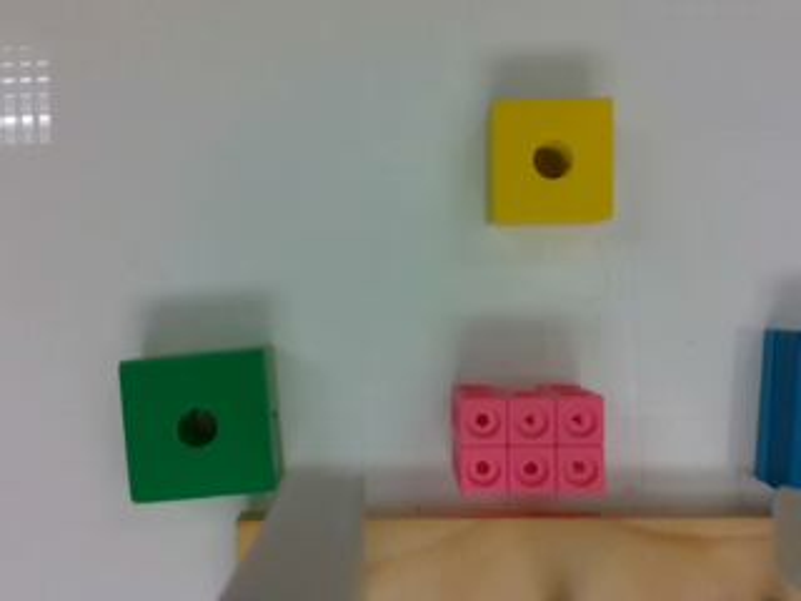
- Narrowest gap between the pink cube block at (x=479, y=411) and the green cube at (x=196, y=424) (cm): 7
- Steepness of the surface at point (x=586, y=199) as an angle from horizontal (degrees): 2
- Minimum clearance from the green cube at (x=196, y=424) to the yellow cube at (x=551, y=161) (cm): 11
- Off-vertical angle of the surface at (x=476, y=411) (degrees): 86
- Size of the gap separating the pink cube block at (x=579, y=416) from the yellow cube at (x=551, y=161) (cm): 7
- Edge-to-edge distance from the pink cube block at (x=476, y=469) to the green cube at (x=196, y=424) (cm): 7
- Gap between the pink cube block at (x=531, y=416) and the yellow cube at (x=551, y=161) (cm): 7
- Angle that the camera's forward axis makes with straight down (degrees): 2
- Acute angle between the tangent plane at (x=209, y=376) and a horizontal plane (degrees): 1
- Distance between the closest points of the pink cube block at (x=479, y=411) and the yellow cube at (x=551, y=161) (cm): 7
